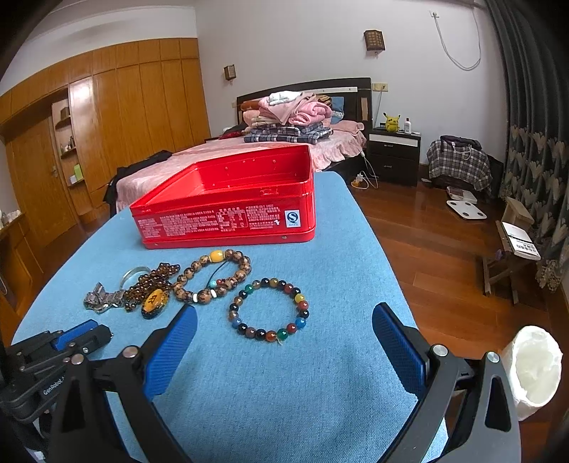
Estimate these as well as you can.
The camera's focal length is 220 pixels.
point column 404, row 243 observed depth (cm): 105.3
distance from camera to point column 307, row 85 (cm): 207.0
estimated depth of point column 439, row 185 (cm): 161.6
